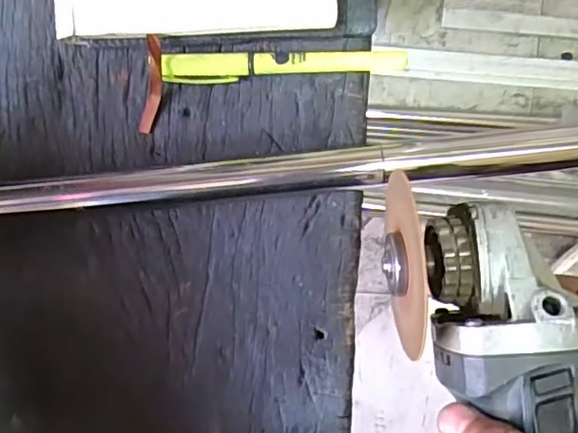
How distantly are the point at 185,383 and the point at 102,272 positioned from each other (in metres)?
0.082

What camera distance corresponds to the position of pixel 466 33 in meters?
0.702

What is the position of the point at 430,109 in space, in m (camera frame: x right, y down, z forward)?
(0.175, -0.132, 0.719)

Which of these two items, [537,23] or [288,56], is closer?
[288,56]

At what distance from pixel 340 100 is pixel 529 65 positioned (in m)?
0.476

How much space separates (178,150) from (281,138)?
0.060 meters

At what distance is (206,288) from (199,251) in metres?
0.023

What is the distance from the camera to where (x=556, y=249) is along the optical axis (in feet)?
2.404

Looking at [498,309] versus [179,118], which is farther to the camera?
[179,118]

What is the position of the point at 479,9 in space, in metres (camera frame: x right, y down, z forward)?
(0.228, -0.248, 0.693)

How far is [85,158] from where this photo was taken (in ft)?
1.090

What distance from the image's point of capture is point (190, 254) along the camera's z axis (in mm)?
338

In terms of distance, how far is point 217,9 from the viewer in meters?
0.308

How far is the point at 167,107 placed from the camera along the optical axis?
1.080 feet

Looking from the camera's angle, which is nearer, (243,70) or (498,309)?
(498,309)

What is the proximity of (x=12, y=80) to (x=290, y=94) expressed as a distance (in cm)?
15.7

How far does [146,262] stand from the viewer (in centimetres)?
33.8

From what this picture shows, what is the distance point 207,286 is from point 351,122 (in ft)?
0.415

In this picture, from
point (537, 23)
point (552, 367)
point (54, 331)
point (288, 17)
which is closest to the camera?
point (552, 367)

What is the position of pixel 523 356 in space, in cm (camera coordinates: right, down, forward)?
(9.7, 5.8, 24.0)

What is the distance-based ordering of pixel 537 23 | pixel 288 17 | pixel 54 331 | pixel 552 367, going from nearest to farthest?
pixel 552 367 < pixel 288 17 < pixel 54 331 < pixel 537 23

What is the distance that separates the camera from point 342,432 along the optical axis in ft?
1.140

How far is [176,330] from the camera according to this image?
344 mm
